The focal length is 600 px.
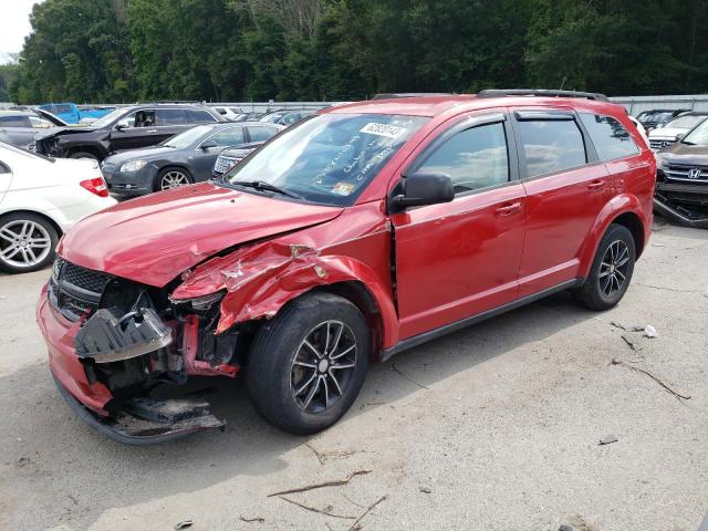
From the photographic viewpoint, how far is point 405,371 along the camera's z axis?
4168 mm

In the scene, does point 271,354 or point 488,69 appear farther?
point 488,69

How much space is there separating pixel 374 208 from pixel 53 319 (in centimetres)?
188

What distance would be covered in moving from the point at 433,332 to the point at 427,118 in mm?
1372

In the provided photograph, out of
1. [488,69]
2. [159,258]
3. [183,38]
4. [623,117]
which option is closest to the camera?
[159,258]

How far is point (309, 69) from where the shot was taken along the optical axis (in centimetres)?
5516

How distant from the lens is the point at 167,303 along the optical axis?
3.06 m

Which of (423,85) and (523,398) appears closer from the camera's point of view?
(523,398)

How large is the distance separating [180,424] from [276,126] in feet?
33.3

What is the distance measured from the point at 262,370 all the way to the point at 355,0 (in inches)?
2194

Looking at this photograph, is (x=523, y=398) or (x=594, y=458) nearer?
(x=594, y=458)

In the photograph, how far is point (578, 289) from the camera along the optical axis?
5.09m

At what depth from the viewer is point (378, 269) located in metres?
3.47

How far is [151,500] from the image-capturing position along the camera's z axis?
286 centimetres

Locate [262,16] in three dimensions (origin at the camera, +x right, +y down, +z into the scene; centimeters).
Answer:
(-879, -2403, 5759)

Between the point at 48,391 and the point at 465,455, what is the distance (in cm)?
268

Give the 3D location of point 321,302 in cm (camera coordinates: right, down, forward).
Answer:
(-17, 20, 318)

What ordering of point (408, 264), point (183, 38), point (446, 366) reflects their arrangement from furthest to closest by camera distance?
1. point (183, 38)
2. point (446, 366)
3. point (408, 264)

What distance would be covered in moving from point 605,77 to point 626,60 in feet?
4.83

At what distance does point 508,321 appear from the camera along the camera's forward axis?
5055mm

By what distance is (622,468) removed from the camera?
3098 mm

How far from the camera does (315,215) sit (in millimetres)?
3332

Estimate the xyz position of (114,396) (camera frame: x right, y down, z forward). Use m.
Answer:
(-1.22, 0.67, 3.04)
